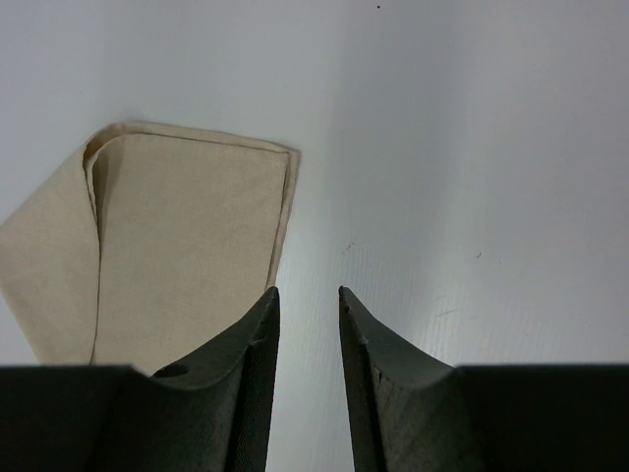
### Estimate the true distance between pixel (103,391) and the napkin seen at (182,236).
0.346 metres.

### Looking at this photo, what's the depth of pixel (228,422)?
0.070 metres.

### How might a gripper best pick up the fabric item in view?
Pinch a raised fold or edge gently.

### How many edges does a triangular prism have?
Nine edges.

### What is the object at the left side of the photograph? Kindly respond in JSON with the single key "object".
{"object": "beige cloth"}

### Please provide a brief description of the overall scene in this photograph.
A beige cloth with hemmed edges lies on a plain, pale surface marked by a few small scuffs, and part of the cloth is folded over. Two dark gripper fingers extend into view from the bottom of the image.

